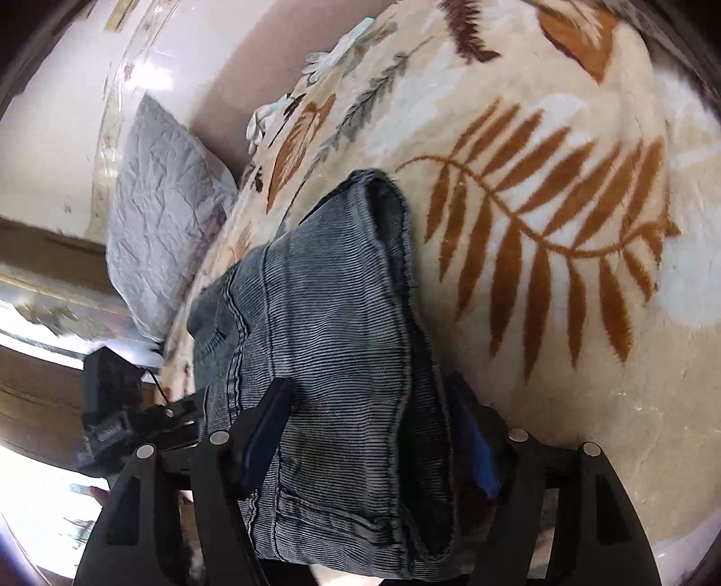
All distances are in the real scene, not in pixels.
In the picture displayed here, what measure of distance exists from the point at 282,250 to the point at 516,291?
0.116 metres

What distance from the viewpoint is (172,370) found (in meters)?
0.610

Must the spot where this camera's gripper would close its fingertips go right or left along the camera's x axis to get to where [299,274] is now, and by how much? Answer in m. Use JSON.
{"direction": "left", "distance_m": 0.033}

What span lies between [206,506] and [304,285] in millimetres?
104

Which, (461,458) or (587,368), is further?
(461,458)

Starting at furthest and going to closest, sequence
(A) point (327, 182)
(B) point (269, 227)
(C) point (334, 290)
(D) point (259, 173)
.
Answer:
(D) point (259, 173), (B) point (269, 227), (A) point (327, 182), (C) point (334, 290)

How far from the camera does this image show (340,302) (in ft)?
0.389

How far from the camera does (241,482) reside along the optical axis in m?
0.061

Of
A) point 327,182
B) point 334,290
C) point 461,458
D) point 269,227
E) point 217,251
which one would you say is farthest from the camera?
point 217,251

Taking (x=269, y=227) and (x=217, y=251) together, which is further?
(x=217, y=251)

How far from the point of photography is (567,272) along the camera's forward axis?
0.084 meters

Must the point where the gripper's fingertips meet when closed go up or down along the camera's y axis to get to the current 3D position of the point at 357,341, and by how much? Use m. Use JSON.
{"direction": "up", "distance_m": 0.024}

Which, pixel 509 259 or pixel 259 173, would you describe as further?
pixel 259 173

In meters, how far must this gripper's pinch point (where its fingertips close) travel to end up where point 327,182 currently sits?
0.176

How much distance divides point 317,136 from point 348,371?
284 millimetres

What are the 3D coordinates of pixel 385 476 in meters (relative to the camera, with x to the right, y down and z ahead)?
(0.008, 0.061, 0.088)

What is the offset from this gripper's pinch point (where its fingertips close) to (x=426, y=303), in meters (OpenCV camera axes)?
(0.029, -0.039, 0.003)

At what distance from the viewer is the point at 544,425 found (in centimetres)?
8.0

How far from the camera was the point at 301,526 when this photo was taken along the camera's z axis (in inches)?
3.62

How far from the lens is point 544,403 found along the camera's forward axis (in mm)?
82

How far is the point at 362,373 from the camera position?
10.6 cm

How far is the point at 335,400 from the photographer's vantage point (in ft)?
0.354

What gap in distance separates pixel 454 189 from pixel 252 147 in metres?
0.569

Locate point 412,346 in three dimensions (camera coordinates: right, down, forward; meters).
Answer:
(0.018, 0.014, 0.104)

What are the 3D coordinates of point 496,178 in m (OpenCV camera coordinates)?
(0.064, -0.063, 0.113)

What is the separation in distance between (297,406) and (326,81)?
42.6 cm

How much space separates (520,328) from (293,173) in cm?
30.0
